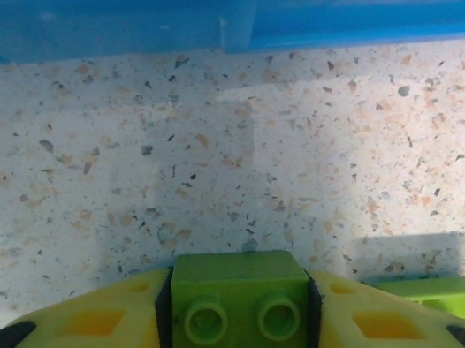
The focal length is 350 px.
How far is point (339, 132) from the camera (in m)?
0.097
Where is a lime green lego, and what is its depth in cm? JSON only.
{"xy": [239, 304], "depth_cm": 7.8}
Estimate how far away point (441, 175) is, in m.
0.101
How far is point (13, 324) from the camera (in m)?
0.062
